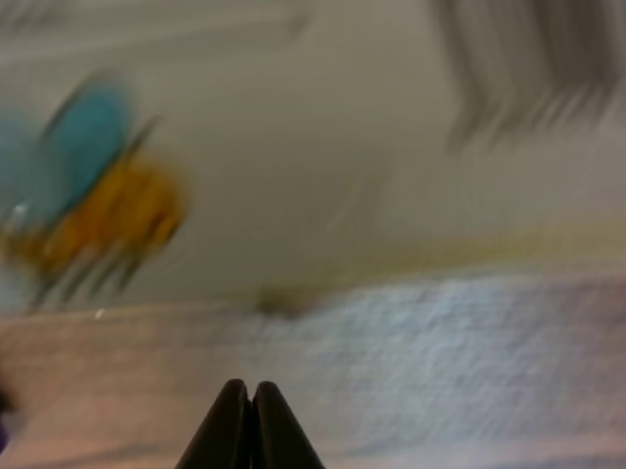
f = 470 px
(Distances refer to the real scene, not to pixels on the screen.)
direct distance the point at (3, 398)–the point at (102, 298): 52 millimeters
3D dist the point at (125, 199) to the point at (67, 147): 16 millimeters
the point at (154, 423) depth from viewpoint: 125 millimeters
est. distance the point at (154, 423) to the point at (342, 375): 55 millimeters
